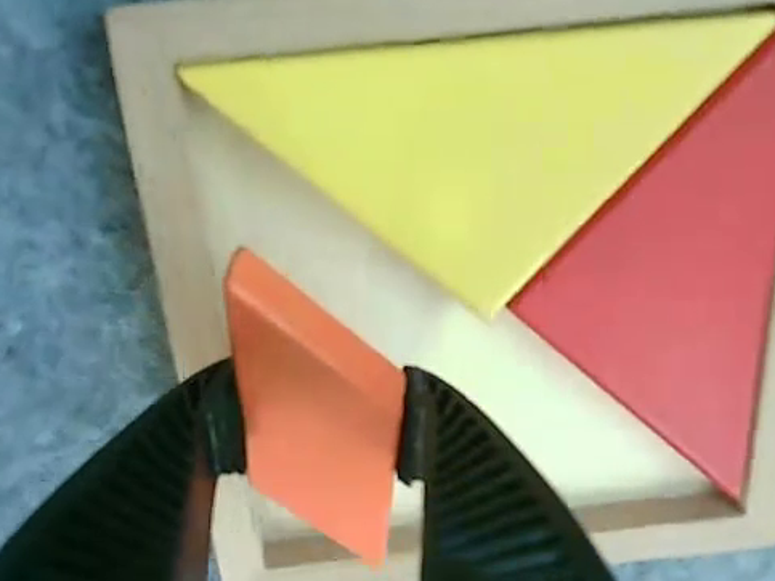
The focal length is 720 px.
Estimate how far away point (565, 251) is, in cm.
12.7
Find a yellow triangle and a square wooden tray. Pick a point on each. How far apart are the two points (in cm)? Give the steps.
Yellow triangle: pixel (472, 162), depth: about 11.8 cm
Square wooden tray: pixel (145, 183), depth: about 11.8 cm
Difference across the image: about 5.3 cm
Depth difference = 11.8 - 11.8 = 0.0 cm
Distance = sqrt(difference across the image^2 + depth difference^2) = sqrt(5.3^2 + 0.0^2) = 5.3 cm
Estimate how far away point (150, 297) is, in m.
0.135
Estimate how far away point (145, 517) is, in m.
0.087
